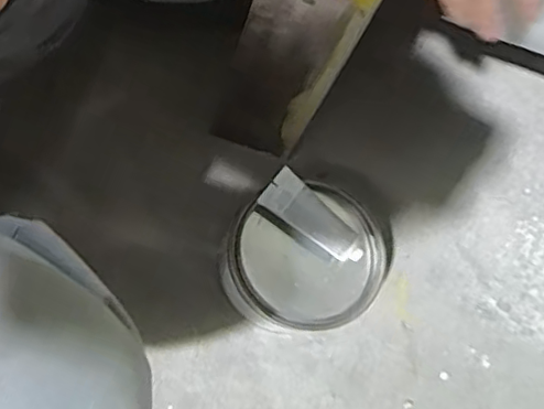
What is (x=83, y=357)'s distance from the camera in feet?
0.856

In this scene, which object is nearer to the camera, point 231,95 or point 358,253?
point 358,253

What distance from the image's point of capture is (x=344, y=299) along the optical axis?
2.084 feet

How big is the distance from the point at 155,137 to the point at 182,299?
0.198m

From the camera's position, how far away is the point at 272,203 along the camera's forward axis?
2.091 ft

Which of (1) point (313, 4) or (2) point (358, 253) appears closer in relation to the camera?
(1) point (313, 4)

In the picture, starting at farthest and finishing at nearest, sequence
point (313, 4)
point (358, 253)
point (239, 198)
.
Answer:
point (239, 198), point (358, 253), point (313, 4)

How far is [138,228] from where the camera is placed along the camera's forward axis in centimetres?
71.4

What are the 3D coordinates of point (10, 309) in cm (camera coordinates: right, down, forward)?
(-11.6, 4.7, 26.0)

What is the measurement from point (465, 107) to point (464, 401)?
33.9 cm

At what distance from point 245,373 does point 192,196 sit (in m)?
0.206

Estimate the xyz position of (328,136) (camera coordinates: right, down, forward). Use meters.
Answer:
(0.062, -0.083, 0.779)

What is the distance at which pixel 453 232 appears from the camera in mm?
782

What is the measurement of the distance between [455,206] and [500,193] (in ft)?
0.186

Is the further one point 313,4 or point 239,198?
point 239,198

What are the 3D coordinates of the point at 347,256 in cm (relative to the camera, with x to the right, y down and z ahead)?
(6.7, 5.0, 63.9)

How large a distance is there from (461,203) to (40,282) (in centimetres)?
60.6

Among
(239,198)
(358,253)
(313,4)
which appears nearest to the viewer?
(313,4)

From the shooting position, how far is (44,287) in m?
0.279

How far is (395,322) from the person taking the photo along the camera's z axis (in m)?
0.740

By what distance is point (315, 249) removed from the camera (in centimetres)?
65.7

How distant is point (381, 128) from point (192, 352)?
346mm

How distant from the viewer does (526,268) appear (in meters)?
0.786
